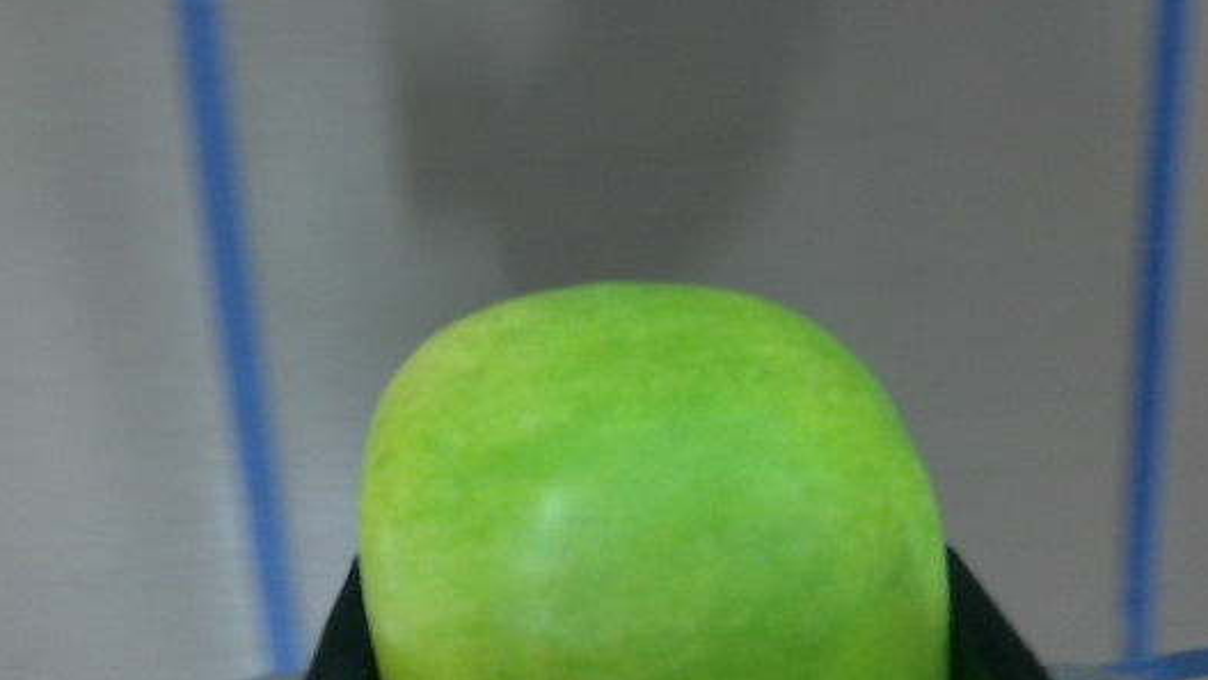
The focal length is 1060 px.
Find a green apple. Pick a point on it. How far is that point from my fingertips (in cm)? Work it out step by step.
Where the fingertips would meet: at (651, 593), depth ≈ 16.0 cm
Green apple: at (650, 534), depth ≈ 13.9 cm
Ahead = object depth − fingertip depth = 13.9 − 16.0 = -2.1 cm
Right of the fingertips ≈ -0.2 cm
Down from the fingertips ≈ -1.5 cm
Straight-line distance = √(ahead² + right² + down²) = √((-2.1)² + (-0.2)² + (-1.5)²) = 2.6 cm
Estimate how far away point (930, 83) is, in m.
0.273
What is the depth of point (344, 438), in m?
0.277
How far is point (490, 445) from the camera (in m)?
0.149
